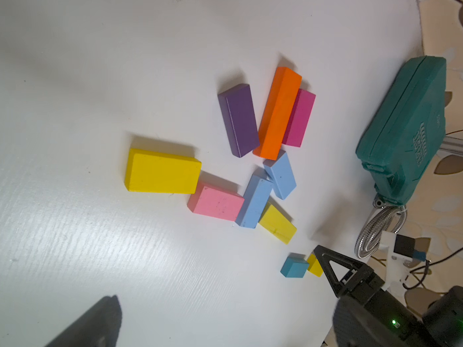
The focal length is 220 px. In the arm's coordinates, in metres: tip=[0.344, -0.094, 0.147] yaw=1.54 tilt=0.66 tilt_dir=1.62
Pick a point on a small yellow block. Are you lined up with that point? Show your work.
Small yellow block: pixel (158, 172)
Spot straight below the gripper: (134, 192)
Error right in the picture ≈ 0.017 m
Error up in the picture ≈ 0.018 m
Picture right, in the arm's axes = (cos(yaw), sin(yaw)) = (cos(1.54), sin(1.54)) = (0.031, 1.000)
Picture up, in the arm's axes = (-sin(yaw), cos(yaw)) = (-1.000, 0.031)
Move = error right · picture right + error up · picture up = 0.017 · (0.031, 1.000) + 0.018 · (-1.000, 0.031) = (-0.017, 0.018) m
Target = tip + move = (0.344, -0.094) + (-0.017, 0.018) = (0.327, -0.076) m
Distance to move = √((-0.017)² + 0.018²) = 0.025 m
Lined up (within 0.02 m)? 0.025 ≥ 0.02, so no
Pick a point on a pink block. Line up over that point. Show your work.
Pink block: pixel (298, 123)
Spot straight below the gripper: (134, 192)
Error right in the picture ≈ 0.186 m
Error up in the picture ≈ 0.038 m
Picture right, in the arm's axes = (cos(yaw), sin(yaw)) = (cos(1.54), sin(1.54)) = (0.031, 1.000)
Picture up, in the arm's axes = (-sin(yaw), cos(yaw)) = (-1.000, 0.031)
Move = error right · picture right + error up · picture up = 0.186 · (0.031, 1.000) + 0.038 · (-1.000, 0.031) = (-0.032, 0.187) m
Target = tip + move = (0.344, -0.094) + (-0.032, 0.187) = (0.312, 0.093) m
Distance to move = √((-0.032)² + 0.187²) = 0.190 m
Already lined up (within 0.02 m)? 0.190 ≥ 0.02, so no
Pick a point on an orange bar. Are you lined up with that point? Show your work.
Orange bar: pixel (286, 81)
Spot straight below the gripper: (134, 192)
Error right in the picture ≈ 0.160 m
Error up in the picture ≈ 0.080 m
Picture right, in the arm's axes = (cos(yaw), sin(yaw)) = (cos(1.54), sin(1.54)) = (0.031, 1.000)
Picture up, in the arm's axes = (-sin(yaw), cos(yaw)) = (-1.000, 0.031)
Move = error right · picture right + error up · picture up = 0.160 · (0.031, 1.000) + 0.080 · (-1.000, 0.031) = (-0.075, 0.162) m
Target = tip + move = (0.344, -0.094) + (-0.075, 0.162) = (0.269, 0.068) m
Distance to move = √((-0.075)² + 0.162²) = 0.179 m
Lined up (within 0.02 m)? 0.179 ≥ 0.02, so no
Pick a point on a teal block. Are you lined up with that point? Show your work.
Teal block: pixel (295, 265)
Spot straight below the gripper: (134, 192)
Error right in the picture ≈ 0.229 m
Error up in the picture ≈ -0.192 m
Picture right, in the arm's axes = (cos(yaw), sin(yaw)) = (cos(1.54), sin(1.54)) = (0.031, 1.000)
Picture up, in the arm's axes = (-sin(yaw), cos(yaw)) = (-1.000, 0.031)
Move = error right · picture right + error up · picture up = 0.229 · (0.031, 1.000) + (-0.192) · (-1.000, 0.031) = (0.199, 0.223) m
Target = tip + move = (0.344, -0.094) + (0.199, 0.223) = (0.543, 0.129) m
Distance to move = √(0.199² + 0.223²) = 0.299 m
Lined up (within 0.02 m)? 0.299 ≥ 0.02, so no
